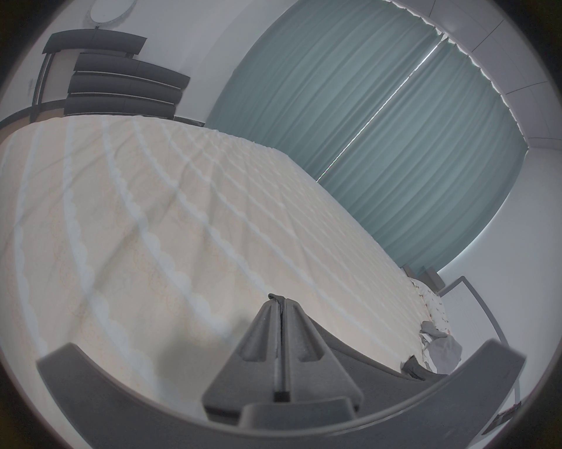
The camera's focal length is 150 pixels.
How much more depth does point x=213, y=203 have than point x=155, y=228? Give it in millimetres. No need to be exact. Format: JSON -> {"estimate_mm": 96}
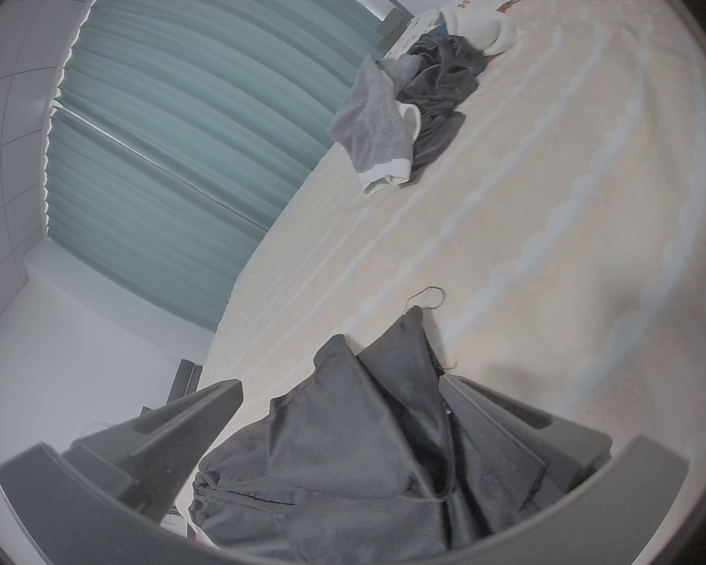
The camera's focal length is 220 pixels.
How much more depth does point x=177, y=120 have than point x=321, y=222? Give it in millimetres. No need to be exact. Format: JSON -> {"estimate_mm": 464}
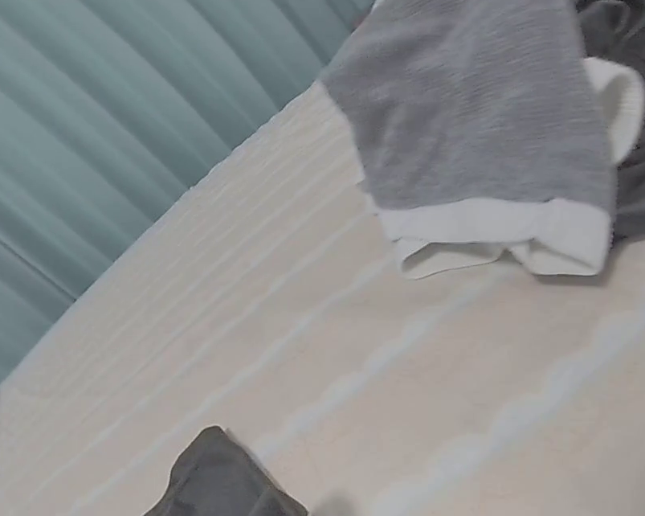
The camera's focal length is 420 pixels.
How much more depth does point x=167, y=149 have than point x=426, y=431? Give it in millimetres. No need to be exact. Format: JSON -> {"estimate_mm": 1203}
